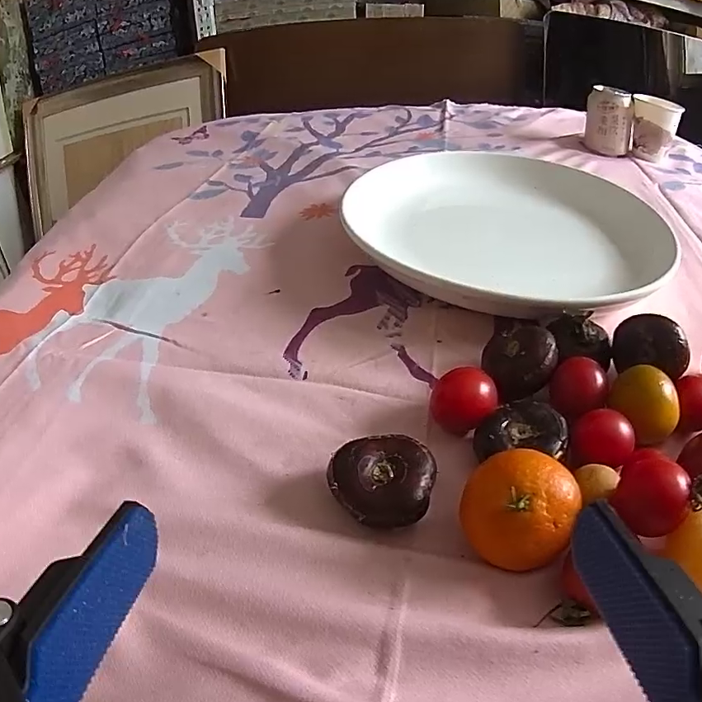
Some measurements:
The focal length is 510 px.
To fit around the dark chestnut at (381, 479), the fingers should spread 4cm.
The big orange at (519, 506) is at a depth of 16cm.
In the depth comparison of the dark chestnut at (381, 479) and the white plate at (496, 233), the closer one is the dark chestnut.
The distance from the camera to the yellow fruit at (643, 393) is 21cm.
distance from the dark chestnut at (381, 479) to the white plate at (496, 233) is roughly 26cm
